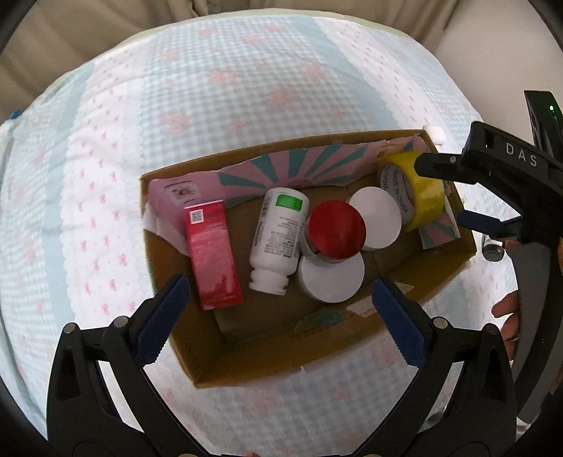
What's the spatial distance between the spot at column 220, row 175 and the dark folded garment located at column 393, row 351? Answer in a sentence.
The camera can't see the dark folded garment from here.
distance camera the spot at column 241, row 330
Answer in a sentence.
The estimated depth of the spot at column 241, row 330 from the camera is 201 mm.
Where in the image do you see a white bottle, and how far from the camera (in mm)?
column 278, row 239, 198 mm
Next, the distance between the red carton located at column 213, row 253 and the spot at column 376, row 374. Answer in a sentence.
As the crow flies, the red carton located at column 213, row 253 to the spot at column 376, row 374 is 246 mm.
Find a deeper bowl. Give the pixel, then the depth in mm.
I don't see the deeper bowl anywhere in the frame.
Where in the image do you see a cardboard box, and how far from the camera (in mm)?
column 328, row 341, 140 mm
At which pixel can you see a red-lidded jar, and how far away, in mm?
column 336, row 230, 173 mm
